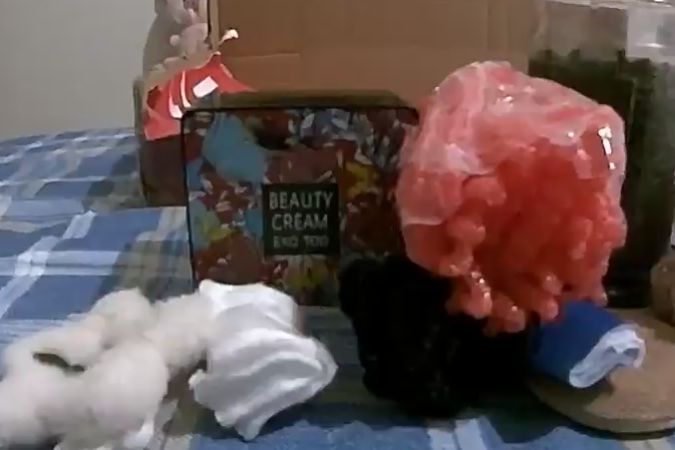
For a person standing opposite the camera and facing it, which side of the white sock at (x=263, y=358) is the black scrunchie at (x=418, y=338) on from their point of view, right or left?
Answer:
Left
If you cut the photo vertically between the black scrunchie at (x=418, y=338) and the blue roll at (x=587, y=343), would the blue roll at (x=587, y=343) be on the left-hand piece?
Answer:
No
